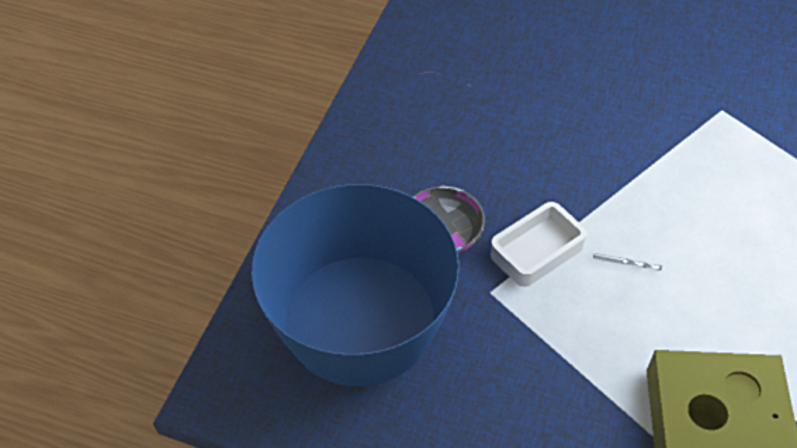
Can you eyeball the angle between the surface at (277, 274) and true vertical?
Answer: 13°
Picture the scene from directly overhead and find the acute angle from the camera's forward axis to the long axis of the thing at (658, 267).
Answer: 75°
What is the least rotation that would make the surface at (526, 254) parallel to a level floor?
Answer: 0°
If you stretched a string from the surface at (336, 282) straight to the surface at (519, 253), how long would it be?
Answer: 215 millimetres
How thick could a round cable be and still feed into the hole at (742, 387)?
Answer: 36 millimetres
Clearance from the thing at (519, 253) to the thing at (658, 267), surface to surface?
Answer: 14 millimetres
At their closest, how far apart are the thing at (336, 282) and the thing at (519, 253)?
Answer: 82 millimetres
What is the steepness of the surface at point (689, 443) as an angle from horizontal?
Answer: 0°
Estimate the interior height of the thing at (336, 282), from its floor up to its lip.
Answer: 106 millimetres
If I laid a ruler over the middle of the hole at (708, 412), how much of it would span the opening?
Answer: 39 millimetres
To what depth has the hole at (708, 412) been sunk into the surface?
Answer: 38 millimetres
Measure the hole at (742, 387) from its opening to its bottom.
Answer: 6 millimetres
